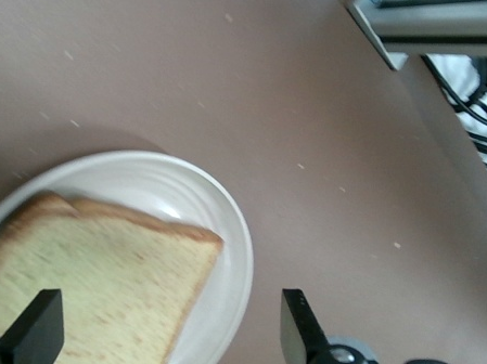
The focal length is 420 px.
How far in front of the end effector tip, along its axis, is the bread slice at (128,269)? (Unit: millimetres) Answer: 101 mm
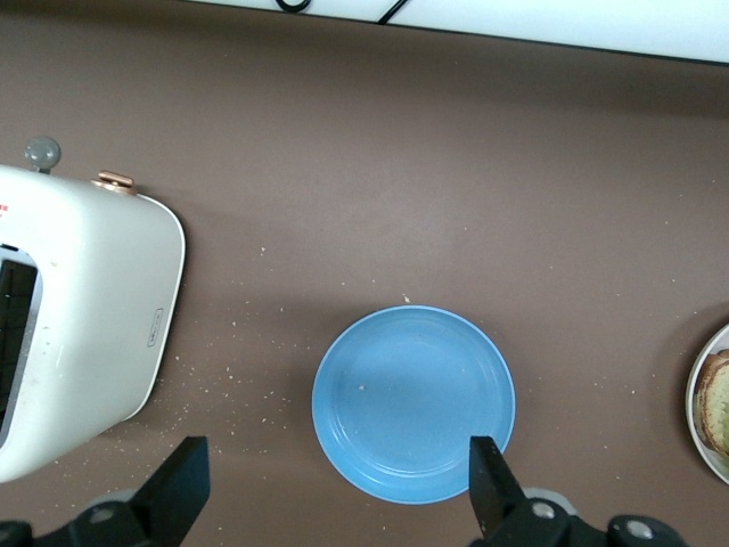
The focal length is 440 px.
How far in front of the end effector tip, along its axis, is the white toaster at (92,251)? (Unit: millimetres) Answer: 146 mm
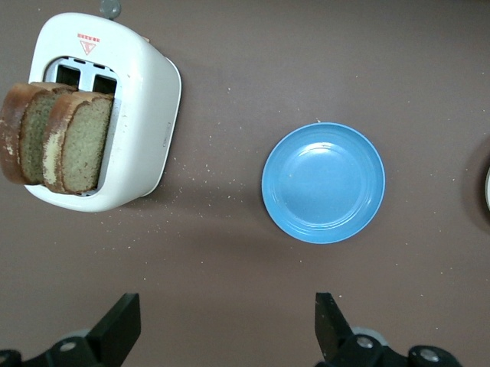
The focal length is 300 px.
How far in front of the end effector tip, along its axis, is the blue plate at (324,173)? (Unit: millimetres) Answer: 334 mm
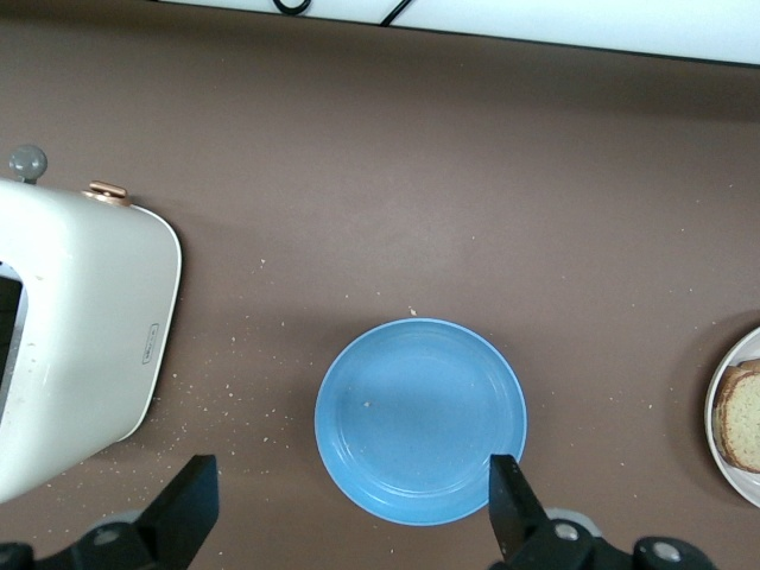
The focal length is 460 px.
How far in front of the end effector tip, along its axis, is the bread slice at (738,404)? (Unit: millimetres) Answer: 255 mm
